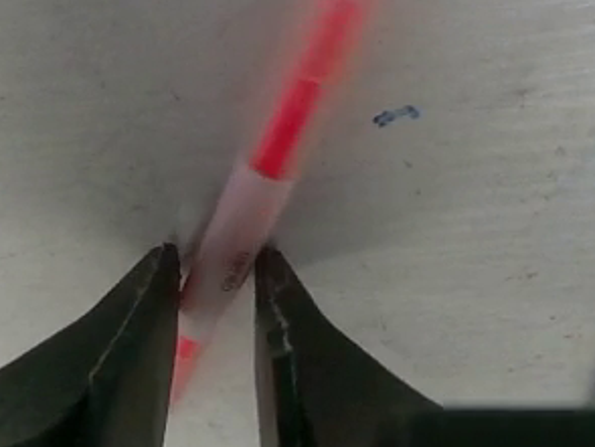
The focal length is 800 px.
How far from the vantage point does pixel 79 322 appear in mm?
108

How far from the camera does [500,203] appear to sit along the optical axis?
0.134 m

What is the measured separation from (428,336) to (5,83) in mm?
95

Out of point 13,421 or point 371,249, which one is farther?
point 371,249

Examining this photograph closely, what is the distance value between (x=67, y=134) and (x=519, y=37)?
0.072m

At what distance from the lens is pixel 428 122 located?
12.2 centimetres

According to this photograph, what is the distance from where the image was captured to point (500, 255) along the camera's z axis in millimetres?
143

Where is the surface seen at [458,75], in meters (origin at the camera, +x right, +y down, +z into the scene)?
(0.023, -0.021, 0.115)

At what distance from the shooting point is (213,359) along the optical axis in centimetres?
17.6

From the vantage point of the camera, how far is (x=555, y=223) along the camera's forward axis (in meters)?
0.136

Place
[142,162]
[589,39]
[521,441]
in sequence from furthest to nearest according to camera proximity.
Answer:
1. [142,162]
2. [589,39]
3. [521,441]

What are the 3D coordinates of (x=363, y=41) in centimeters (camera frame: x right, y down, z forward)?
(0.9, -2.6, 11.1)

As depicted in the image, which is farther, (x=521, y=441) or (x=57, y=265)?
(x=57, y=265)

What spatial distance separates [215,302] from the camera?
0.157 m

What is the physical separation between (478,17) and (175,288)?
7.5 centimetres

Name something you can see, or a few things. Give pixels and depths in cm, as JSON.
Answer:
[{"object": "red pen", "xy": [300, 92], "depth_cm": 11.8}]

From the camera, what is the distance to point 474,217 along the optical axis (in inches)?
5.38

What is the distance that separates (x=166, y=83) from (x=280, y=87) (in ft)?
0.057
